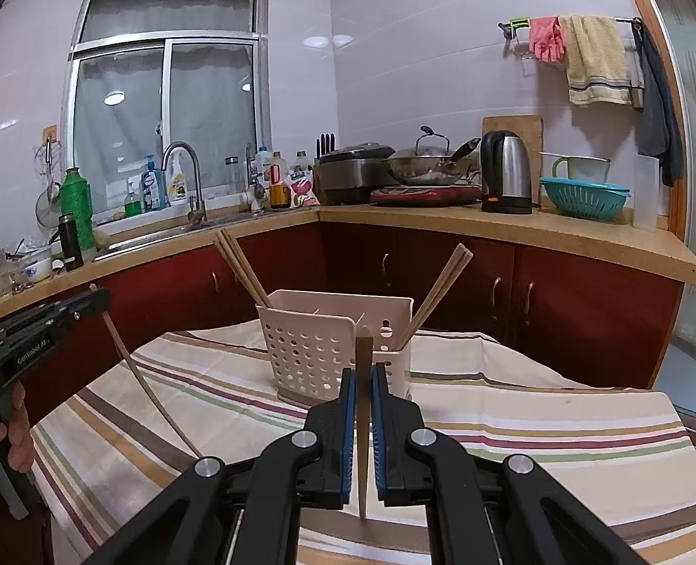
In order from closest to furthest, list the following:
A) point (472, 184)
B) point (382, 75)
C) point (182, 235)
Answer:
point (182, 235) → point (472, 184) → point (382, 75)

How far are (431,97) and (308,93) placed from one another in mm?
742

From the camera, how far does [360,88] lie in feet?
4.994

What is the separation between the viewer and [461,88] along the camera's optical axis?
1.087m

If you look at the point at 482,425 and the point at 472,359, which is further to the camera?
the point at 472,359

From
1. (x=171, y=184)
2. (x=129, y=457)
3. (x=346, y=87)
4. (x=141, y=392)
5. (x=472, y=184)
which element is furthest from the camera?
(x=346, y=87)

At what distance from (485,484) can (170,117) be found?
172.2 centimetres

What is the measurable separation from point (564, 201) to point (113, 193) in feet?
6.054

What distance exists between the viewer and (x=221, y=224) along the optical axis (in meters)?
0.976

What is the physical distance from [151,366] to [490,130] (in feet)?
4.317

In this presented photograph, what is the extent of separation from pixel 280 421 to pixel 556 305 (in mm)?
560

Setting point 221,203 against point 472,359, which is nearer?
point 472,359

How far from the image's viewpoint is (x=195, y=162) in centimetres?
116.2

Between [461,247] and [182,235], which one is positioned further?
[182,235]

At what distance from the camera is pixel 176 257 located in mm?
812

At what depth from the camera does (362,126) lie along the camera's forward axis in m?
1.593

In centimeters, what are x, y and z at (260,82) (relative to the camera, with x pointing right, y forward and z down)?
(-50.8, 147.0, -114.6)

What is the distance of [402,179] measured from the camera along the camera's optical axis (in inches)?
40.20

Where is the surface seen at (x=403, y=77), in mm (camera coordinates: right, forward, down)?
(257, 1288, -1017)

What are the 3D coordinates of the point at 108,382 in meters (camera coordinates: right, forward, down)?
(-0.472, 0.457, 0.186)

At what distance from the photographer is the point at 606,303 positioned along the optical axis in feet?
1.471

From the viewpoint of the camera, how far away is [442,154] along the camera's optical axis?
90.8 cm

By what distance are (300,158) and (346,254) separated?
637 mm
